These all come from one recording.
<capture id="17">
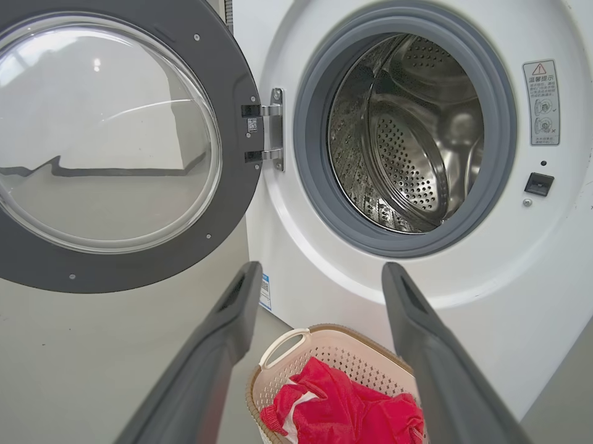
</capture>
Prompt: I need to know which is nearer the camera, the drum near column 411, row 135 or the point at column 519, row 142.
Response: In the comparison between the drum near column 411, row 135 and the point at column 519, row 142, the closer to the camera is the point at column 519, row 142.

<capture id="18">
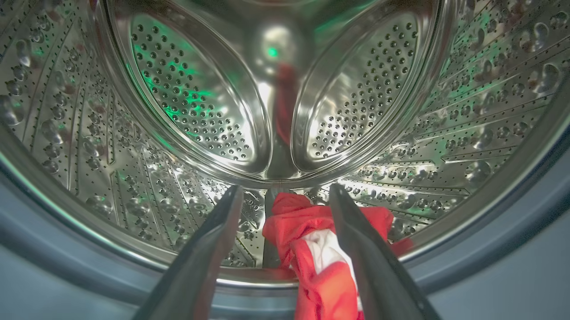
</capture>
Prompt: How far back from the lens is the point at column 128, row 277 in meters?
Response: Looking through the camera, the point at column 128, row 277 is about 0.15 m away.

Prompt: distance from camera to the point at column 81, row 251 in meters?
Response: The camera is separated from the point at column 81, row 251 by 0.14 m.

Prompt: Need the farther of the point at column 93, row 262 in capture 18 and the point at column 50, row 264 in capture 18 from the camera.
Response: Comparing the point at column 93, row 262 in capture 18 with the point at column 50, row 264 in capture 18, the object at greater depth is the point at column 93, row 262 in capture 18.

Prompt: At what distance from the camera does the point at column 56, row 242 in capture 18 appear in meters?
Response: Measured from the camera, the point at column 56, row 242 in capture 18 is 0.13 m away.

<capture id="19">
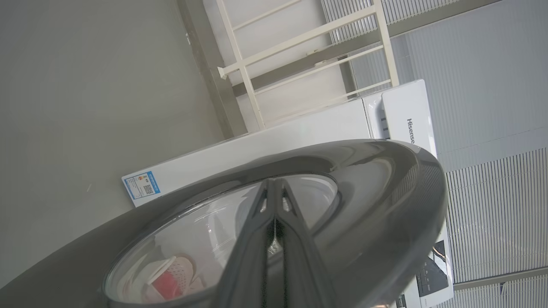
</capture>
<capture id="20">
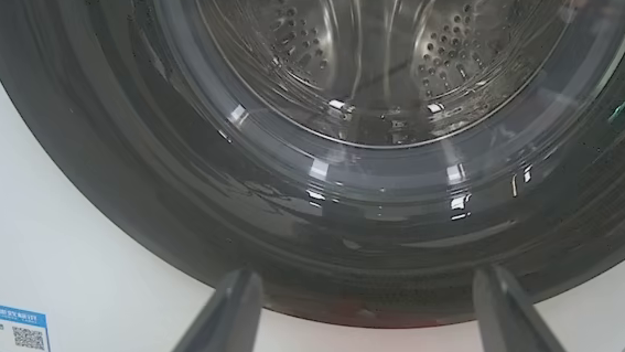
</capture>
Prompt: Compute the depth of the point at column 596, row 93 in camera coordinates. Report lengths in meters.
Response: The camera depth at the point at column 596, row 93 is 0.33 m.

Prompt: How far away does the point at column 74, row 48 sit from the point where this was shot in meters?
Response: Seen from the camera, the point at column 74, row 48 lies at a depth of 0.32 m.

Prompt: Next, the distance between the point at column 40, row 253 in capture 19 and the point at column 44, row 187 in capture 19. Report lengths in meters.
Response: The vector from the point at column 40, row 253 in capture 19 to the point at column 44, row 187 in capture 19 has a length of 0.14 m.

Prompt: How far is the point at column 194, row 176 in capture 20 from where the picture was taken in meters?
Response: The distance from the camera to the point at column 194, row 176 in capture 20 is 0.37 m.

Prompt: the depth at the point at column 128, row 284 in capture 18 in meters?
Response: By my estimate, the point at column 128, row 284 in capture 18 is 0.15 m from the camera.

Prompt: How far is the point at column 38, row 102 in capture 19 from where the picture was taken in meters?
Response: The point at column 38, row 102 in capture 19 sits 0.46 m from the camera.

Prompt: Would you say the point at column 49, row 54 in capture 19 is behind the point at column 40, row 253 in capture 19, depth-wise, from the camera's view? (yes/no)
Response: yes

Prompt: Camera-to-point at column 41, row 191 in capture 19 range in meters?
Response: The point at column 41, row 191 in capture 19 is at a depth of 0.44 m.

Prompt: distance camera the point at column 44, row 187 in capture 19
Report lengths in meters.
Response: Along the camera's viewing axis, the point at column 44, row 187 in capture 19 is 0.44 m out.

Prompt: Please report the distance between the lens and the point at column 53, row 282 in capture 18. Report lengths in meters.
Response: The point at column 53, row 282 in capture 18 is at a depth of 0.12 m.

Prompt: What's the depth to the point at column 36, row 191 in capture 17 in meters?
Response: From where the picture was taken, the point at column 36, row 191 in capture 17 is about 0.37 m away.

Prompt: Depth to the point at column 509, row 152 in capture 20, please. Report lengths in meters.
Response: Along the camera's viewing axis, the point at column 509, row 152 in capture 20 is 0.38 m out.

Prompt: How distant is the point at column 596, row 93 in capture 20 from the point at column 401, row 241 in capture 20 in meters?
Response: Taking depth into account, the point at column 401, row 241 in capture 20 and the point at column 596, row 93 in capture 20 are 0.16 m apart.

